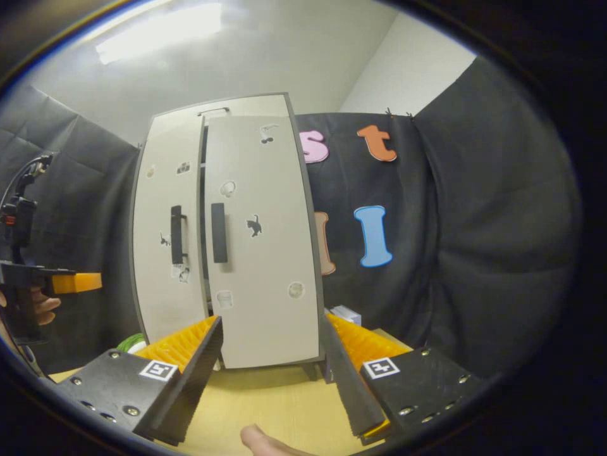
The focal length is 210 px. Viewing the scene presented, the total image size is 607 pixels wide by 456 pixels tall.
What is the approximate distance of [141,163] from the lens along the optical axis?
0.458 m

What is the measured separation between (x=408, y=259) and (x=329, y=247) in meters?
0.411

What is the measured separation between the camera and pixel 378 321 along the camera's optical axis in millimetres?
870

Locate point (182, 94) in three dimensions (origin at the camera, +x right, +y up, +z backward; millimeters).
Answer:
(-1100, 1524, -1309)

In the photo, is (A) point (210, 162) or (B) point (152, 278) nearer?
(B) point (152, 278)

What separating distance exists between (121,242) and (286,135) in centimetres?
82.9

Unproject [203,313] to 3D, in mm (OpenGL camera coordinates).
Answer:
(-223, -226, -389)

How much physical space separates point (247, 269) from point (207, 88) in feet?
6.668

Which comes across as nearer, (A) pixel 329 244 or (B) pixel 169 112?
(B) pixel 169 112

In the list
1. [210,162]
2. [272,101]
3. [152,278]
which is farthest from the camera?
[272,101]

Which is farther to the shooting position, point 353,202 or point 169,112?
point 353,202

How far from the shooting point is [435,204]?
3.049 feet

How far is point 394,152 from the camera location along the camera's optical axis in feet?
3.179

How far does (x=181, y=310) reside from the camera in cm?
38.8

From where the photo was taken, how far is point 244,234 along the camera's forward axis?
460mm

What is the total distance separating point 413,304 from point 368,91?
192.9cm

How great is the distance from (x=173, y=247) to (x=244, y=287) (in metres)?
0.200

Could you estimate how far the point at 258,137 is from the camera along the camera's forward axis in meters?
0.528

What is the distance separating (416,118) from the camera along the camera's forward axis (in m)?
0.968

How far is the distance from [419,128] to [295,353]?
1.401 m

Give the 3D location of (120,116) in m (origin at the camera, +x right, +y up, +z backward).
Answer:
(-1.832, 1.392, -1.137)

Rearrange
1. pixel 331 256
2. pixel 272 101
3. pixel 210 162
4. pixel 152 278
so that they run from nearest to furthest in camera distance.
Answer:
pixel 152 278 → pixel 210 162 → pixel 272 101 → pixel 331 256

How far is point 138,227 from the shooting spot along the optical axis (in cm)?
41.9
